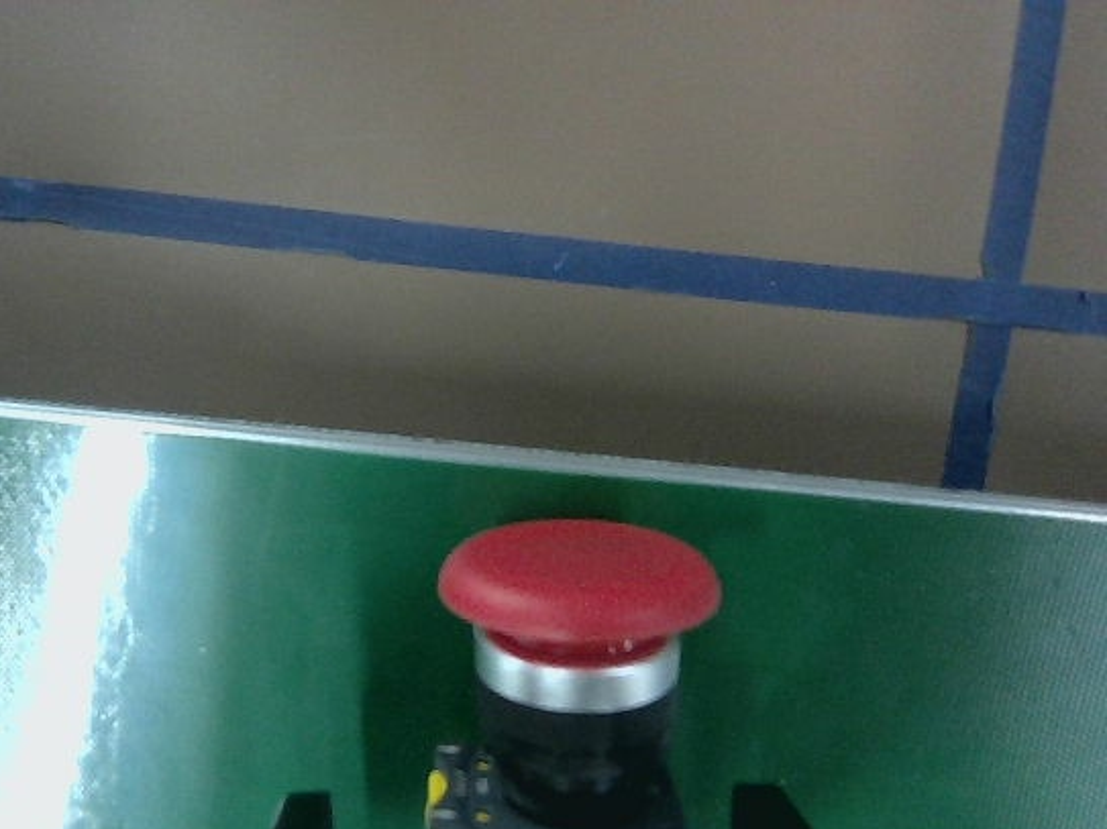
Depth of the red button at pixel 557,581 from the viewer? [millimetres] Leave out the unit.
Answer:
138
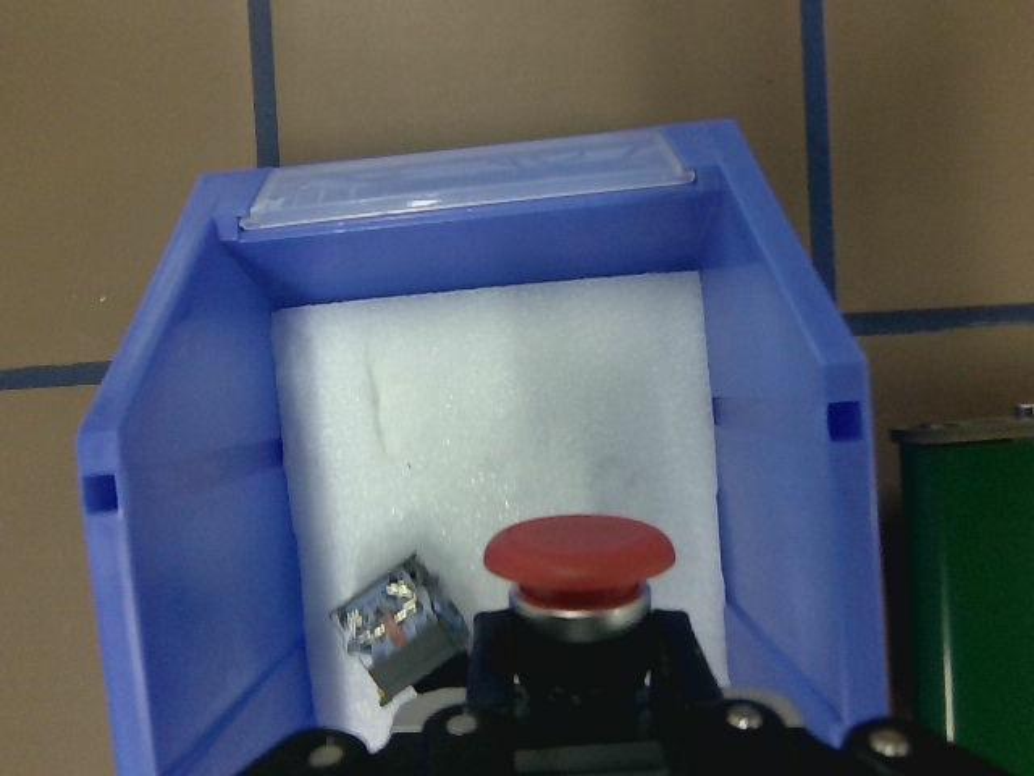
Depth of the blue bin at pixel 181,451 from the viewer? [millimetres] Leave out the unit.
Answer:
224
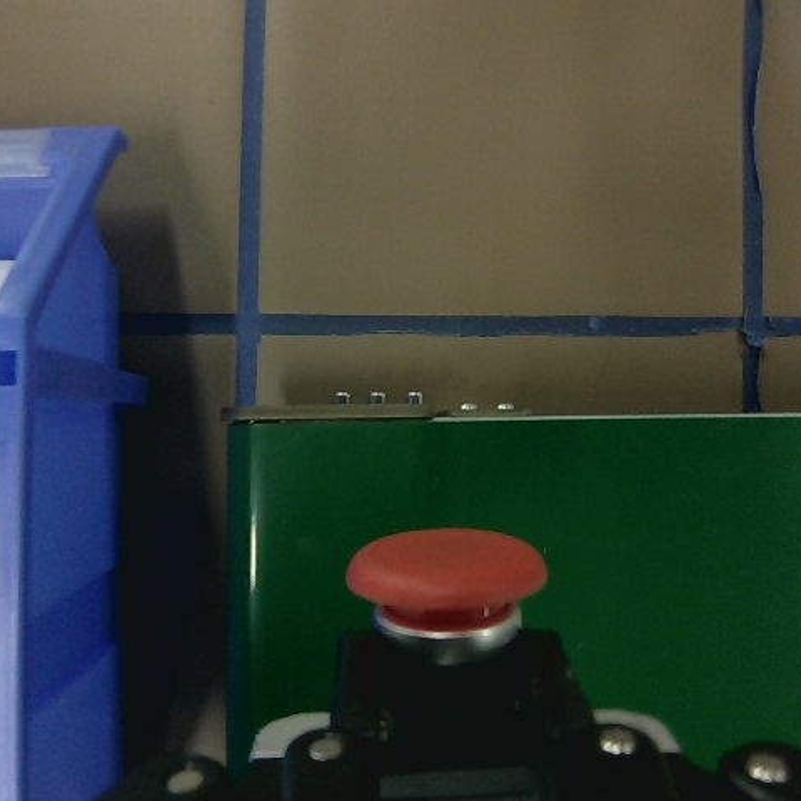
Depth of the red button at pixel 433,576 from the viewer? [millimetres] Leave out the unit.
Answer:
149
